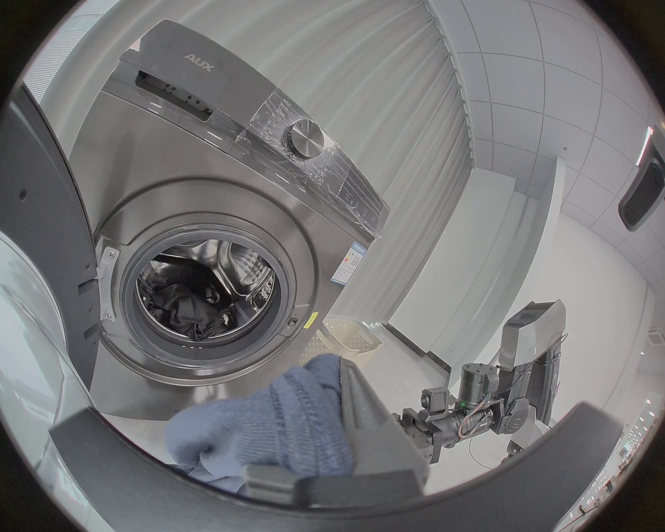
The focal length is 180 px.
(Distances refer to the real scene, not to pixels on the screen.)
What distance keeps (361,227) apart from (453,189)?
7.653 ft

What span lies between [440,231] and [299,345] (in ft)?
8.180

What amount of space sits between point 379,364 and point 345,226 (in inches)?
56.82

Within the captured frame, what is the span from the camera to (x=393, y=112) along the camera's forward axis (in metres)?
0.886

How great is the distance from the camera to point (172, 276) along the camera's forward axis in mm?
447

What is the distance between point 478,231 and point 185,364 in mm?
2969

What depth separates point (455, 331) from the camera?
201.4cm

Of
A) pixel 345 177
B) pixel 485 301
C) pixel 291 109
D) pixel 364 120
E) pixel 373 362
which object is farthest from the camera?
pixel 485 301

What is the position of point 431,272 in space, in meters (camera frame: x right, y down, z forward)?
(1.377, 0.092, 2.303)

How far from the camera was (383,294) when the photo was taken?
196.6 cm

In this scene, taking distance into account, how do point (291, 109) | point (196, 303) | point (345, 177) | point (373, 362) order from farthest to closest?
1. point (373, 362)
2. point (196, 303)
3. point (345, 177)
4. point (291, 109)

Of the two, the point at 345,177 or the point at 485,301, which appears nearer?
the point at 345,177

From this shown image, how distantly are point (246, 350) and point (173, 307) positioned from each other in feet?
0.747

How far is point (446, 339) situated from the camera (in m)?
2.057

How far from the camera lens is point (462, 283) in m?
2.055

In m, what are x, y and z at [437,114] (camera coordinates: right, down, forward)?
(0.918, -1.312, 1.129)

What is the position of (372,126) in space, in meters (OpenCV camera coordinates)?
(0.230, -0.800, 0.866)

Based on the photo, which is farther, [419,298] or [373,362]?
[419,298]

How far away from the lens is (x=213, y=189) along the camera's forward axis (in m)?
0.207

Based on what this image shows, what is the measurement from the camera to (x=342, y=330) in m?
1.043

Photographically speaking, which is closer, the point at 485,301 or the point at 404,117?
the point at 404,117

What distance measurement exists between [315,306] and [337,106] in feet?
2.995

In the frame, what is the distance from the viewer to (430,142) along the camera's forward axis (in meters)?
1.240
